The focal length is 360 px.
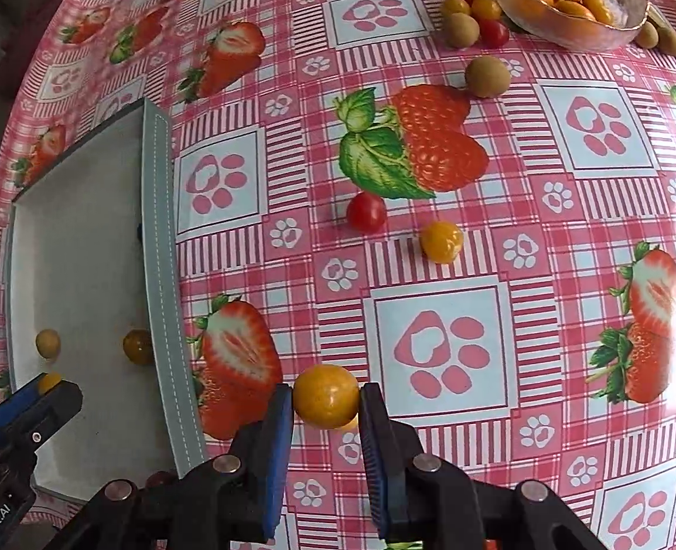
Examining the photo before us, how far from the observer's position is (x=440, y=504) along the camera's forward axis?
0.061m

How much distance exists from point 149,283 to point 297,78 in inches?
6.66

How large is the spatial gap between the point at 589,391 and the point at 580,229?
8.7 centimetres

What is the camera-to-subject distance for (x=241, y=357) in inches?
8.01

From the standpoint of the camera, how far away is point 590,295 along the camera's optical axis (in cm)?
15.9

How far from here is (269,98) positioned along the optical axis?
0.231m

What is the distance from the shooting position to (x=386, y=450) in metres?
0.081

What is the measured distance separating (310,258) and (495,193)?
11.0cm

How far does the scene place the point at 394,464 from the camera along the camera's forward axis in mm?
75

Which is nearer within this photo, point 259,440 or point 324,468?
point 259,440

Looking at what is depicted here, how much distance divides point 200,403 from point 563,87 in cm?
31.3

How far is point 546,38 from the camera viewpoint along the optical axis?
0.179 metres

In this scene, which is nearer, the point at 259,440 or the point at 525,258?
the point at 259,440

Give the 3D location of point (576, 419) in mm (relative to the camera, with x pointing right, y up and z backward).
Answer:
(128, -73, -150)

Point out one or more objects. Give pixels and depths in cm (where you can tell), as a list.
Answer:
- yellow tomato (325, 396): 11.0 cm
- strawberry tablecloth (450, 315): 17.8 cm
- tray (157, 233): 20.6 cm
- glass bowl (567, 31)

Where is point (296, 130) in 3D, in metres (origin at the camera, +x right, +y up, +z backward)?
(-0.026, 0.094, -0.220)

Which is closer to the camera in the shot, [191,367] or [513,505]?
[513,505]

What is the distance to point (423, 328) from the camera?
0.591ft
